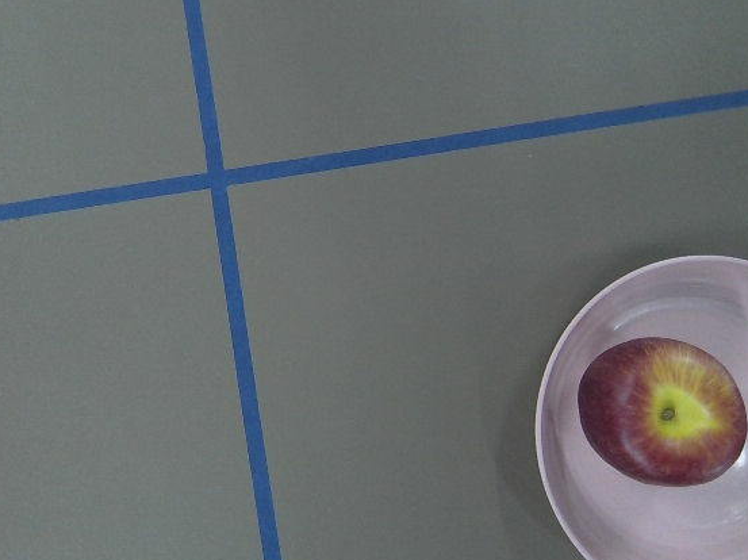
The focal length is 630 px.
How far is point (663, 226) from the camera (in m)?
0.39
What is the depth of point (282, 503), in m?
0.37
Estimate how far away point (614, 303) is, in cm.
36.4
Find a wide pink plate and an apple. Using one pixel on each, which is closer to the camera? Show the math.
Wide pink plate: at (708, 541), depth: about 36.7 cm
Apple: at (662, 406), depth: about 30.8 cm
Depths: 30.8 < 36.7
Closer: apple
